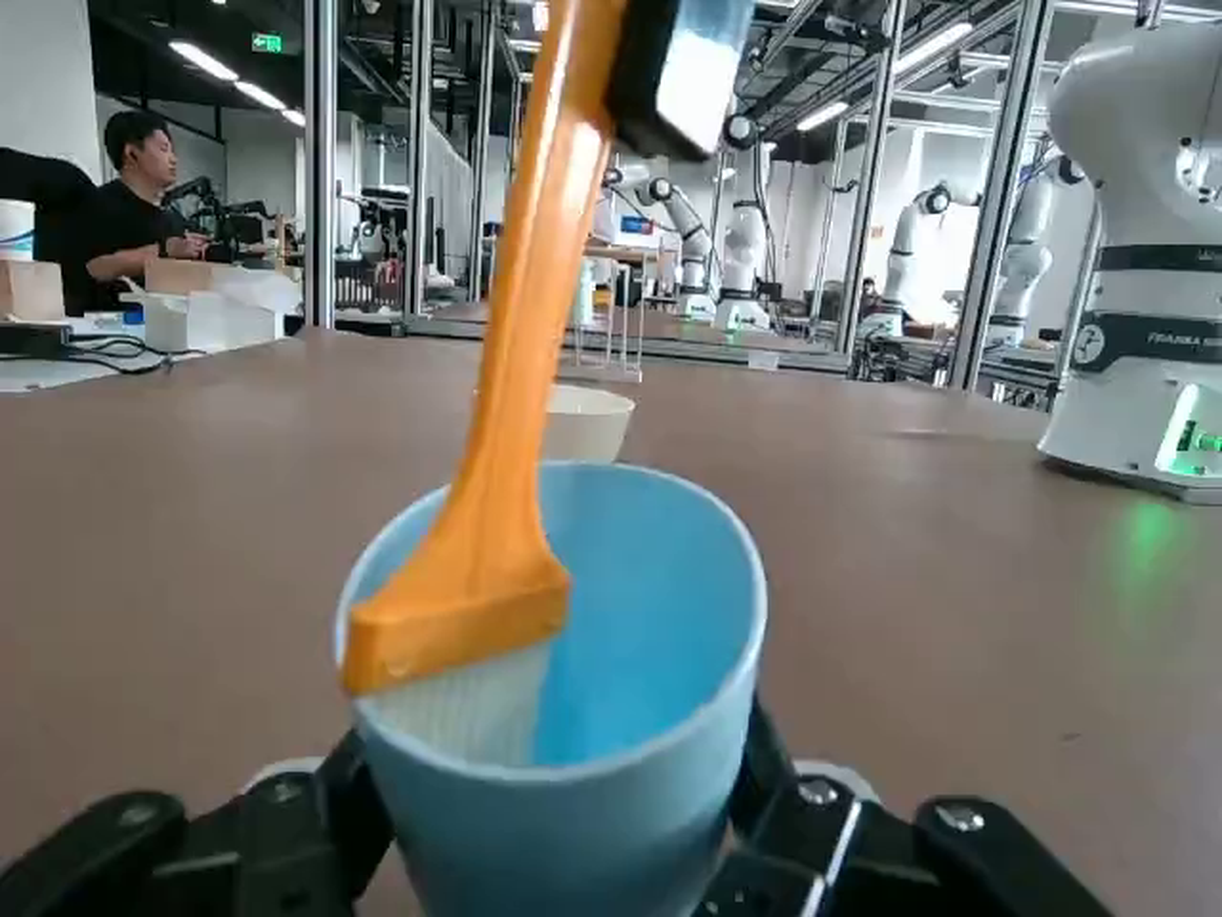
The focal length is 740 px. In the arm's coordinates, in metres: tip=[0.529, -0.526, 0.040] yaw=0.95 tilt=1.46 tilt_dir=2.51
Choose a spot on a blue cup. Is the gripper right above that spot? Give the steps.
Blue cup: at (575, 709)
Going straight down, the gripper lands at: (575, 709)
Error right in the image ≈ 0.000 m
Error up in the image ≈ 0.001 m
Image right, in the arm's axes = (cos(yaw), sin(yaw)) = (cos(0.95), sin(0.95)) = (0.582, 0.813)
Image up, in the arm's axes = (-sin(yaw), cos(yaw)) = (-0.813, 0.582)
Move = error right × image right + error up × image up = 0.000 × (0.582, 0.813) + 0.001 × (-0.813, 0.582) = (-0.001, 0.001) m
New position = tip + move = (0.529, -0.526) + (-0.001, 0.001) = (0.528, -0.525) m
Length of the move = √((-0.001)² + 0.001²) = 0.001 m
Lined up (within 0.02 m)? 0.001 < 0.02, so yes
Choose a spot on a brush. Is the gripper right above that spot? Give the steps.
Brush: at (501, 449)
Going straight down, the gripper lands at: (575, 709)
Error right in the image ≈ -0.012 m
Error up in the image ≈ -0.042 m (measured parallel to the ground, though from here the point appears above the landing spot)
Image right, in the arm's axes = (cos(yaw), sin(yaw)) = (cos(0.95), sin(0.95)) = (0.582, 0.813)
Image up, in the arm's axes = (-sin(yaw), cos(yaw)) = (-0.813, 0.582)
Move = error right × image right + error up × image up = -0.012 × (0.582, 0.813) + (-0.042) × (-0.813, 0.582) = (0.027, -0.034) m
New position = tip + move = (0.529, -0.526) + (0.027, -0.034) = (0.556, -0.560) m
Length of the move = √(0.027² + (-0.034)²) = 0.043 m
Lined up (within 0.02 m)? 0.043 ≥ 0.02, so no
